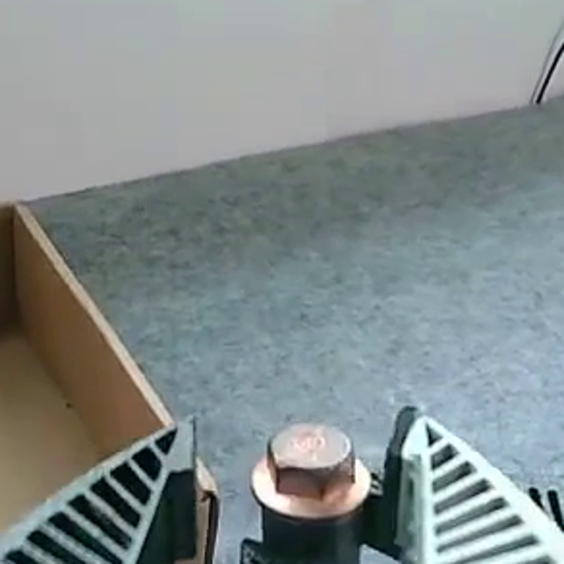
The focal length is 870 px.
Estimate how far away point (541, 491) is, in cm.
15.6
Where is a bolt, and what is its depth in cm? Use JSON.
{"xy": [310, 456], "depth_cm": 13.9}
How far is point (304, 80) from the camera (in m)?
0.568
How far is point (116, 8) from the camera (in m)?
0.468
